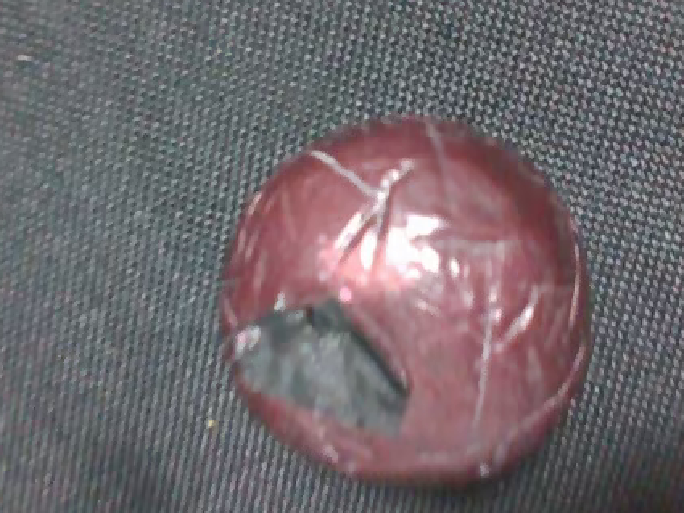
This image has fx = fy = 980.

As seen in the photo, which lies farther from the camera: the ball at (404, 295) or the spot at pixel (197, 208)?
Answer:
I'd go with the spot at pixel (197, 208).
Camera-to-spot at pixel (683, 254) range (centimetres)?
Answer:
Its depth is about 18.3 cm.
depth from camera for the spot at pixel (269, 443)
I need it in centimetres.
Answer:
It's roughly 19.5 cm from the lens.
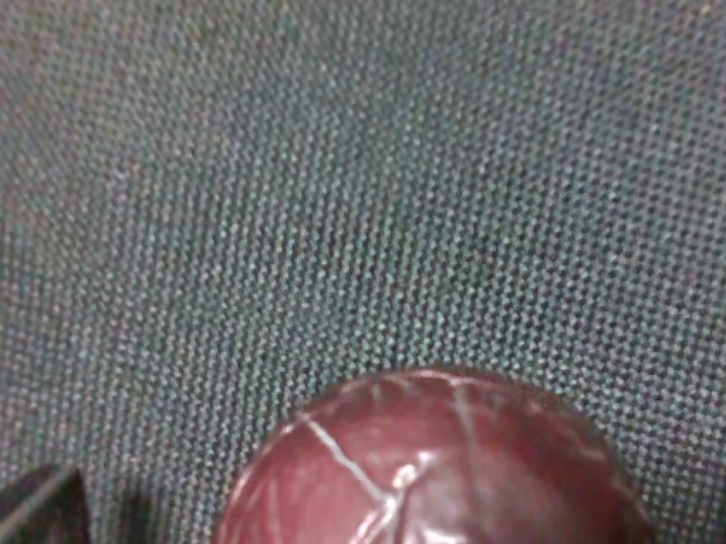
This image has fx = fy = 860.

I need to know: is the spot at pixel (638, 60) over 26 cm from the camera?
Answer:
No.
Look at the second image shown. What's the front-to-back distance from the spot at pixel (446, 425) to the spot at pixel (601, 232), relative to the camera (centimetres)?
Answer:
It's 3.6 cm deeper.
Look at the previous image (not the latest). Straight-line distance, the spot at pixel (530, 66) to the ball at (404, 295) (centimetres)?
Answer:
They're about 6.3 cm apart.
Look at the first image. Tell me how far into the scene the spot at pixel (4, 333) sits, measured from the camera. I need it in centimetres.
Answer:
Looks like 19.5 cm.
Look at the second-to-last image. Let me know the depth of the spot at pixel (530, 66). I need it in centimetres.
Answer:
Roughly 17.8 cm.
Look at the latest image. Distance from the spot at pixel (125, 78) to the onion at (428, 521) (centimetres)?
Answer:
Somewhere around 8.7 cm.
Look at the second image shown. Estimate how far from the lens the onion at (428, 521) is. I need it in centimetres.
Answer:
I'd estimate 9.0 cm.
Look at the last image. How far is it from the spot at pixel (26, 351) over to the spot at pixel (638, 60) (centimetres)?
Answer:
That's roughly 10.7 cm.
